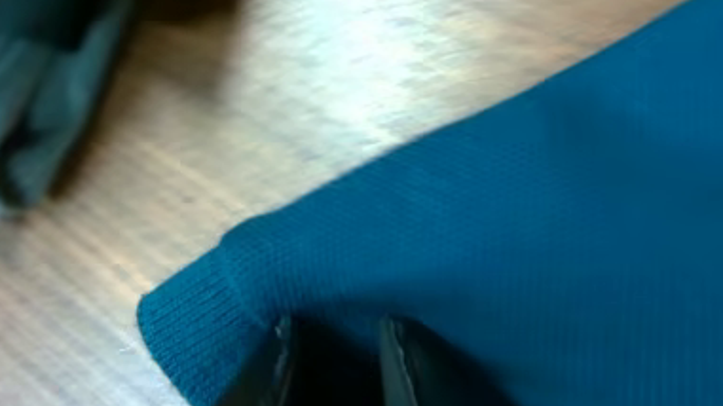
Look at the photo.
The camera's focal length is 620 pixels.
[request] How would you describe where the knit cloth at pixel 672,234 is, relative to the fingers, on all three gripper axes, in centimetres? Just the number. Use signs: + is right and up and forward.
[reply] [+4.5, +2.0, +0.0]
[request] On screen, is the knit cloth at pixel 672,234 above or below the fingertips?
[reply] above
